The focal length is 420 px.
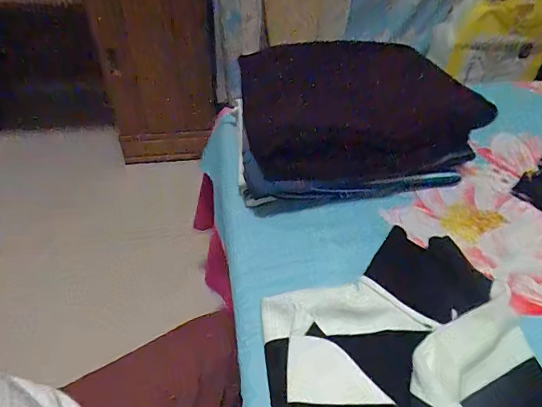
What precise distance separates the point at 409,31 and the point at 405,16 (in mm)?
46

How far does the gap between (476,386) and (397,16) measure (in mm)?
1180

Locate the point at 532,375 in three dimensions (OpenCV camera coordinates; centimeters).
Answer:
(24.1, 15.9, 38.4)

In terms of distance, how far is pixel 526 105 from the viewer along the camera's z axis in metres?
0.690

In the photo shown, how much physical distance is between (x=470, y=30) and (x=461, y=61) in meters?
0.086

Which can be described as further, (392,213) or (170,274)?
(392,213)

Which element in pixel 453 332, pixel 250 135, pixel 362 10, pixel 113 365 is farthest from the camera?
pixel 362 10

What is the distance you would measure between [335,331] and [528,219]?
0.297 meters

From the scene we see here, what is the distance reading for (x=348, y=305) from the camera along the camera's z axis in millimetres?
423

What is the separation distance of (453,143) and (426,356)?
26.7 cm

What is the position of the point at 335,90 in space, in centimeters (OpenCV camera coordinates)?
(7.6, -13.3, 49.1)

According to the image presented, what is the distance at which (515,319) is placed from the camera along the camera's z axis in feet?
1.369

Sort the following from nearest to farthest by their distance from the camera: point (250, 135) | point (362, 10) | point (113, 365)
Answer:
point (113, 365) → point (250, 135) → point (362, 10)

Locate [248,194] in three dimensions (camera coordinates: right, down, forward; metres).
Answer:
(-0.029, -0.011, 0.533)

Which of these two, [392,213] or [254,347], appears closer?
[254,347]

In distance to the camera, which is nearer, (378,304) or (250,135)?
(378,304)

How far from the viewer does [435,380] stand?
0.374 meters

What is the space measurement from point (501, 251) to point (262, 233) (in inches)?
11.17

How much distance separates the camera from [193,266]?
1.523ft

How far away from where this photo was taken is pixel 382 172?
0.530 m

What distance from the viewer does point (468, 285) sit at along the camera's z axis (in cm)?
43.7

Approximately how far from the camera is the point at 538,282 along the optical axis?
0.462m

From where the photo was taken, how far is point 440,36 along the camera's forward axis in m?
1.254
